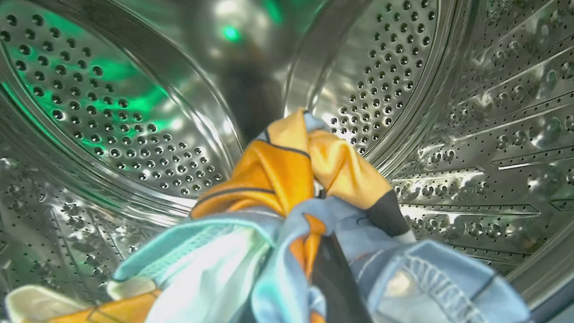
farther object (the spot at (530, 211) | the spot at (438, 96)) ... spot at (438, 96)
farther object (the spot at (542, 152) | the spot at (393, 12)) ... spot at (393, 12)
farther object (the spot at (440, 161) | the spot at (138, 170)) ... spot at (138, 170)
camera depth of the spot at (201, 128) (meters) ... 0.381
